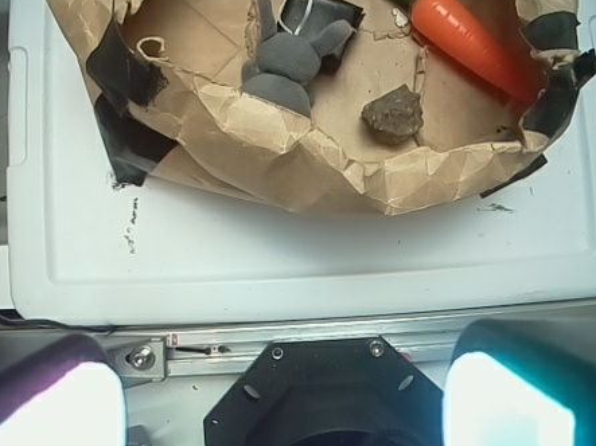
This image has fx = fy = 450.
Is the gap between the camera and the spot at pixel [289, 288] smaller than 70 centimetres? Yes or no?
Yes
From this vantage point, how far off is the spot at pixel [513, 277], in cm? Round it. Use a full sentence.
From where the picture was taken, the spot at pixel [513, 277] is about 30 centimetres away.
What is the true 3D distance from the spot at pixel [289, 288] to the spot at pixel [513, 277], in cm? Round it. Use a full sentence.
Measured point to point, the spot at pixel [289, 288] and the spot at pixel [513, 277] are 15 centimetres apart.
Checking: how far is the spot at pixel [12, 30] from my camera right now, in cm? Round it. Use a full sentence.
The photo places the spot at pixel [12, 30] at a depth of 28 centimetres.
